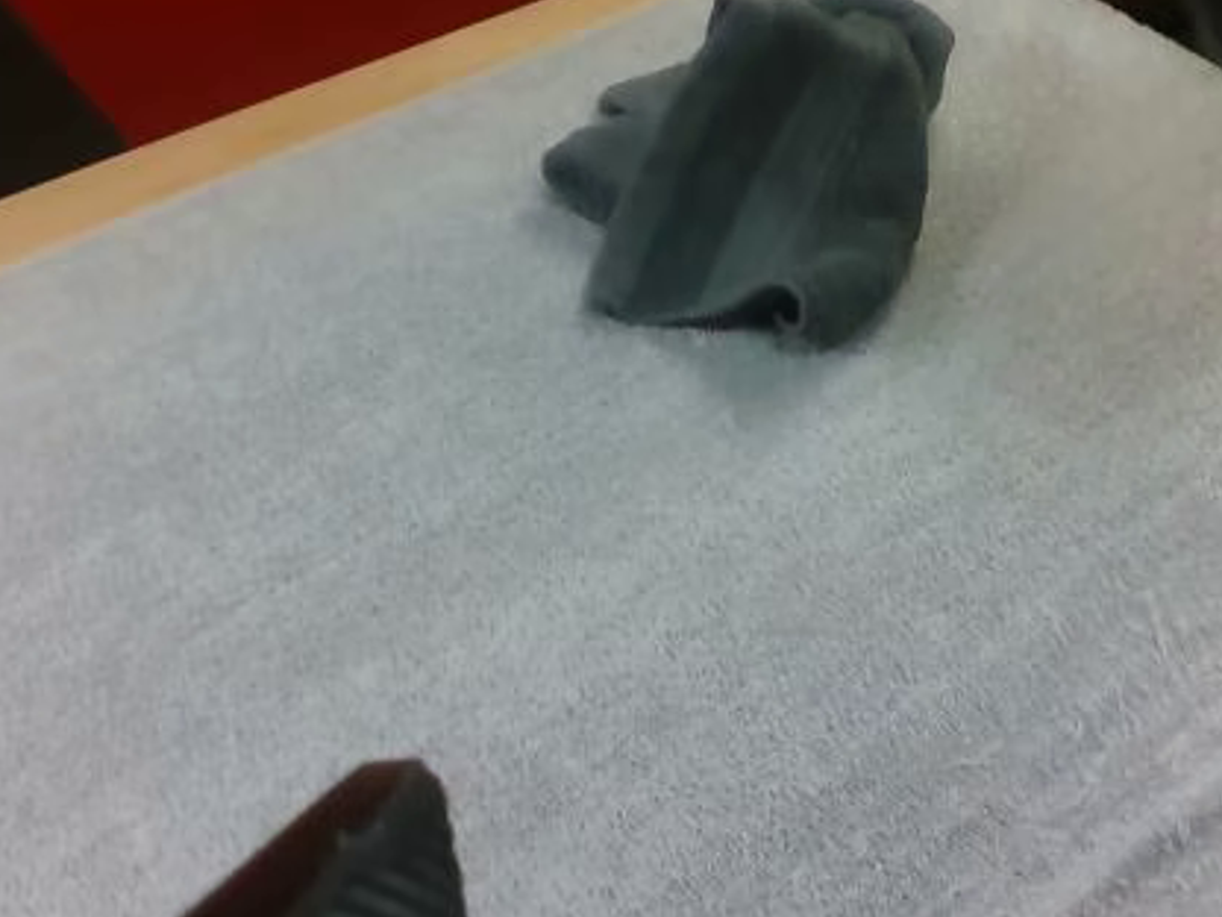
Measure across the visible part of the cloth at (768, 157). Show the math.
True span: about 13.2 cm
Edges: (575, 132), (927, 178)
Apparent span = sqrt((927 - 575)^2 + (178 - 132)^2) = 355 px
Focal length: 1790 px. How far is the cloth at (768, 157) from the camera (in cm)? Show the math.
Distance = focal length * true span / apparent span = 1790 * 13.2 / 355 = 66.6 cm
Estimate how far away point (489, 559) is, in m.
0.554
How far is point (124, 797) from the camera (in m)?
0.484
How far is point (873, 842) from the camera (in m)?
0.495
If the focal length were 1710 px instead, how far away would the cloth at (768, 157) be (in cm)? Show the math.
Distance = focal length * true span / apparent span = 1710 * 13.2 / 355 = 63.6 cm
